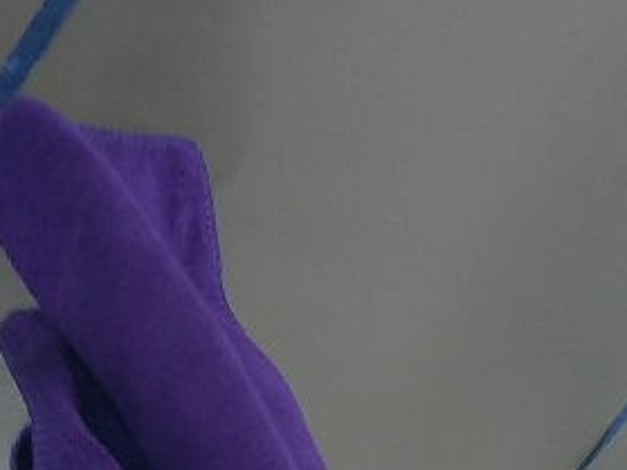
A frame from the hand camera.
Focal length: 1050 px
Operator: In terms of distance to the camera, which is greater: the point at (x=356, y=97) or the point at (x=589, y=367)?
Robot: The point at (x=589, y=367).
Operator: Does the camera see the point at (x=511, y=428) from a shorter distance than the point at (x=553, y=55)? Answer yes or no.
Robot: No.
Operator: How far does the point at (x=378, y=270) lie from the point of view of this shot? I need it in cm. A rough figure will do.
Robot: About 47 cm.
Operator: If I'm looking through this camera, how far away is the point at (x=369, y=410)? I need it in cm. A rough figure will do.
Robot: About 50 cm.
Operator: Can you measure the point at (x=553, y=55) to the point at (x=511, y=428)? I need it in cm. A rough figure will do.
Robot: About 20 cm.
Operator: Depth reading at the point at (x=367, y=174)? I need it in cm. A rough figure will do.
Robot: About 44 cm.
